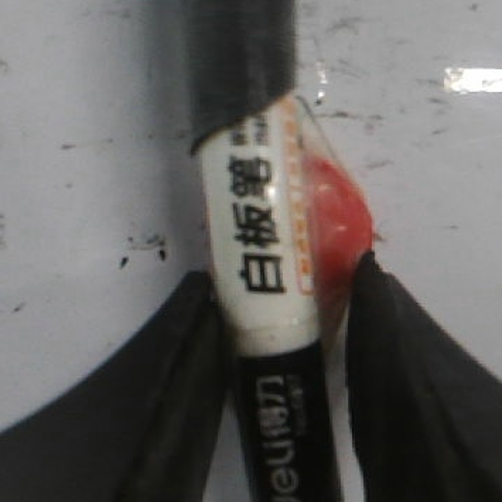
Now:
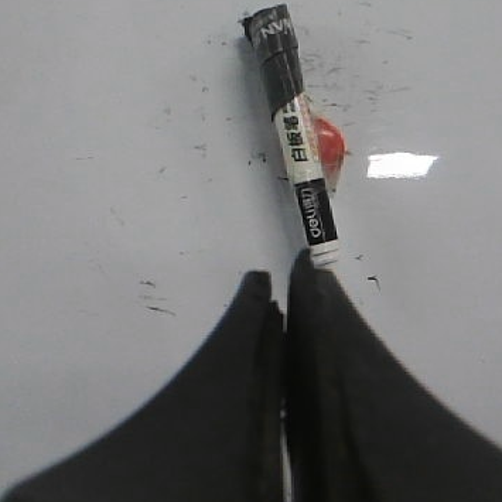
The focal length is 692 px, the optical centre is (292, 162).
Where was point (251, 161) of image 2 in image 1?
[125, 261]
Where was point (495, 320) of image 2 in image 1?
out of view
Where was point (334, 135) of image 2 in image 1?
[347, 204]
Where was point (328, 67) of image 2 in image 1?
[331, 19]
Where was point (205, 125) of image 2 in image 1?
[2, 162]
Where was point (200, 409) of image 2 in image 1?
on the gripper
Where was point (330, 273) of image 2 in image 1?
on the gripper
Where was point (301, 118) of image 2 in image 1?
[269, 175]
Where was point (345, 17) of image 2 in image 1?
out of view
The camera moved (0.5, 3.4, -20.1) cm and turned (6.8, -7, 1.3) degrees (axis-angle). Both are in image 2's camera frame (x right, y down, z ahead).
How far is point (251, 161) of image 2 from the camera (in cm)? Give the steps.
Match in image 1: (125, 261)
Lens distortion: small
Corrected for the turn = (125, 261) rotated by (-6.8, 7, -1.3) degrees = (213, 346)
Shift in y = 346 - 161 = 185 px
Pixels from centre = 346 - 162 = 184 px
Depth = (focal length * move down - pixels from centre * move ahead) / shift = (692 * 3.4 - 184 * (-20.1)) / 185 = (2352.8 - (-3698.4)) / 185 = 6051.2 / 185 = 32.7 cm
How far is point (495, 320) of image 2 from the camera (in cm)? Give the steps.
Match in image 1: out of view, so can't triangulate
Depth: about 31.7 cm
